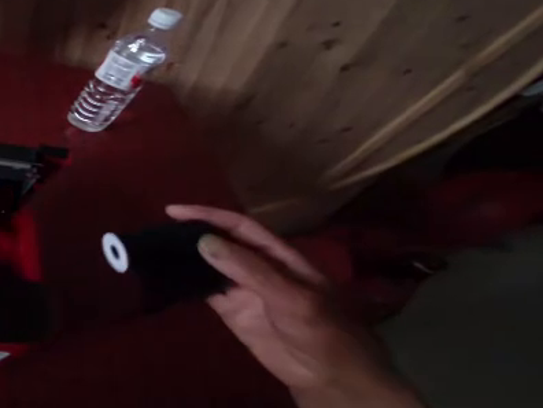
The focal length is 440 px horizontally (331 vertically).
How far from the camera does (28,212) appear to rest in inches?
13.69

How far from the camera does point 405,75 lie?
1.412m

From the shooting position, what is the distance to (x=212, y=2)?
0.935m

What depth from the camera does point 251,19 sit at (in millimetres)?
1020

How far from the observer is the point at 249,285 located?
0.958ft

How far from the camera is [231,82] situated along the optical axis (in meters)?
1.144

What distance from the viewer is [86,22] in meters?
0.810

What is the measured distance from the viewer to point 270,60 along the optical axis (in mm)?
1152
